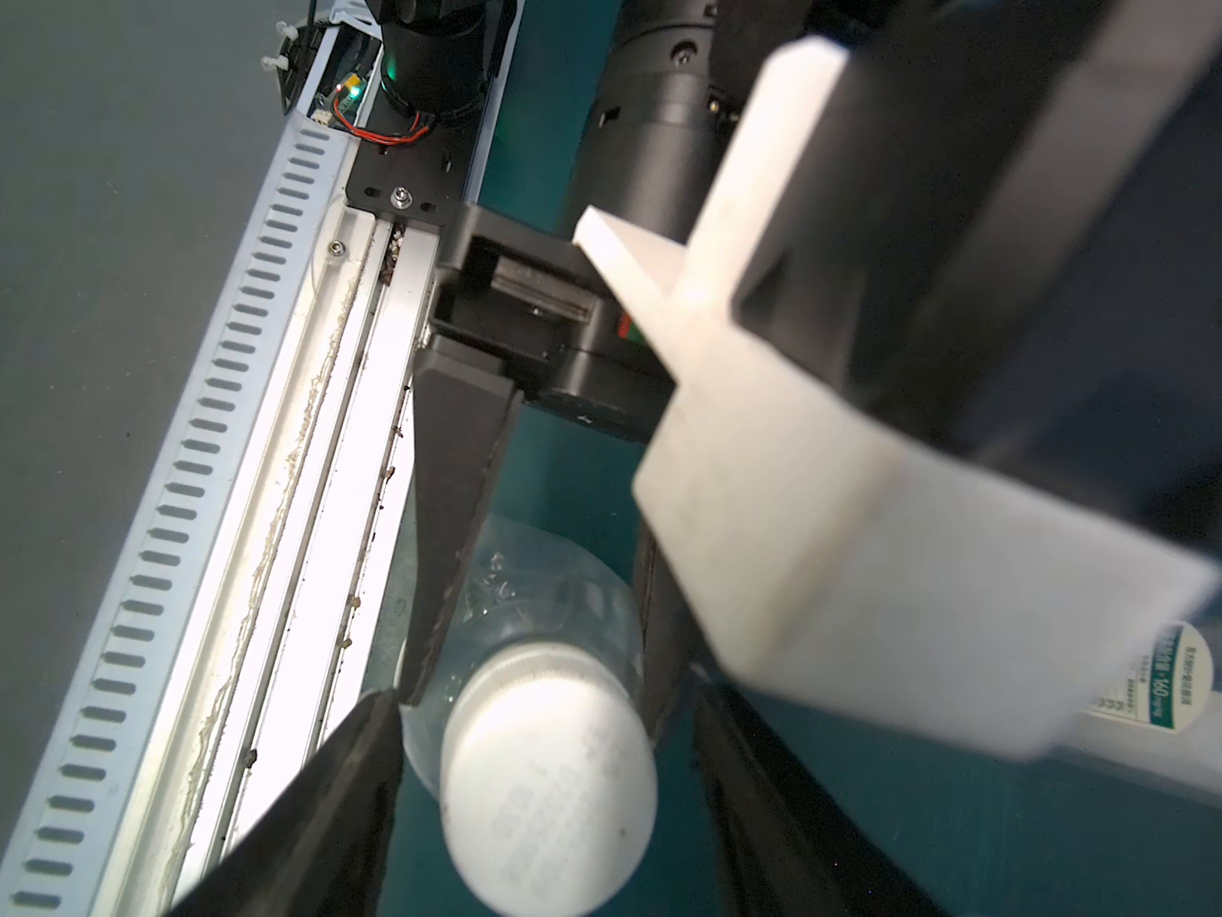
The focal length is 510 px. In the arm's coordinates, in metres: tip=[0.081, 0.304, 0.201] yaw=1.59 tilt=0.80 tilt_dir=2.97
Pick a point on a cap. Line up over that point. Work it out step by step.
Cap: at (546, 776)
Where the gripper would land: (542, 723)
Gap right in the picture ≈ -0.001 m
Gap up in the picture ≈ -0.006 m
Picture right, in the arm's axes = (cos(yaw), sin(yaw)) = (cos(1.59), sin(1.59)) = (-0.019, 1.000)
Picture up, in the arm's axes = (-sin(yaw), cos(yaw)) = (-1.000, -0.019)
Move = gap right × picture right + gap up × picture up = -0.001 × (-0.019, 1.000) + (-0.006) × (-1.000, -0.019) = (0.006, -0.001) m
Goal = tip + move = (0.081, 0.304) + (0.006, -0.001) = (0.087, 0.303) m
Length of the move = √(0.006² + (-0.001)²) = 0.006 m
Lined up already (within 0.02 m)? 0.006 < 0.02, so yes
